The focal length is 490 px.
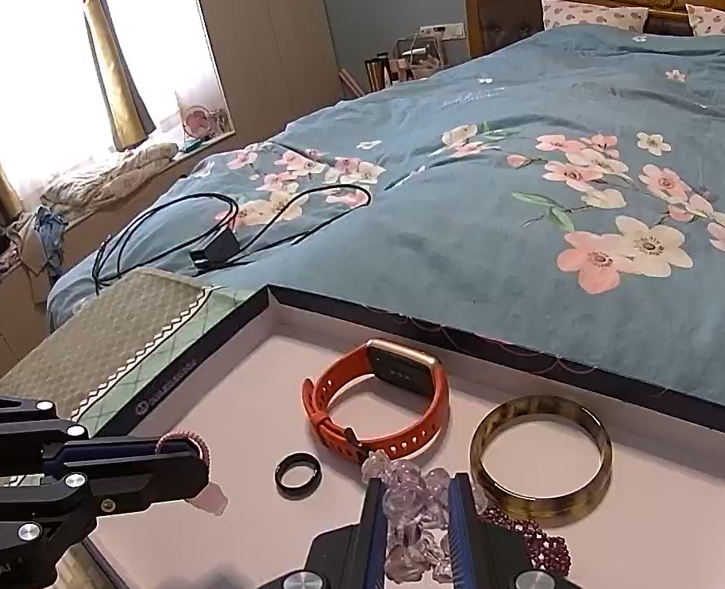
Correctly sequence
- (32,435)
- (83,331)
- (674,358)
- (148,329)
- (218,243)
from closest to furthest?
(32,435) → (674,358) → (148,329) → (83,331) → (218,243)

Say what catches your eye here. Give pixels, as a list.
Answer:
- purple bracelet (531, 539)
- clear crystal bead bracelet (412, 507)

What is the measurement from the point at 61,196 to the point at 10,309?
54.9 cm

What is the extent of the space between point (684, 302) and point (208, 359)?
1.242 feet

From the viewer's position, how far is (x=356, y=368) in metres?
0.253

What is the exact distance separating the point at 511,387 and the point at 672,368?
19.3cm

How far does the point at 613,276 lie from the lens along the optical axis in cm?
38.9

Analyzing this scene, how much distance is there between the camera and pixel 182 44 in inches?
87.69

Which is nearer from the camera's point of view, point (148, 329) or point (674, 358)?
point (674, 358)

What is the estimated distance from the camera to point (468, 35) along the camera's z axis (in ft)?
7.069

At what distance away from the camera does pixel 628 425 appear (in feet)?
0.615

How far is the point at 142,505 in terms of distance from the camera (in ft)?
0.471

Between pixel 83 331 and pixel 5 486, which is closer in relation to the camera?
pixel 5 486

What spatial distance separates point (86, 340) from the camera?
38.8cm

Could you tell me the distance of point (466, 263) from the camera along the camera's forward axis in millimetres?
457

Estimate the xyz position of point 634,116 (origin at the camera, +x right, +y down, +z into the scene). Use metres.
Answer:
(0.486, -0.353, 0.765)

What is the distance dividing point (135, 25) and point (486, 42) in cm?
176.3

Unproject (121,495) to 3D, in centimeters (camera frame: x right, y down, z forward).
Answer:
(-8.2, 6.3, 13.8)
